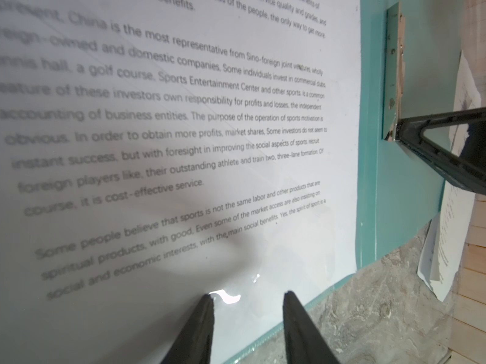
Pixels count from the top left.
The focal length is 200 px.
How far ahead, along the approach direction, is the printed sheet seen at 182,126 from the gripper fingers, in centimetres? 2.1 cm
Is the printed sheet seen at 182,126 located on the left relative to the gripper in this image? yes
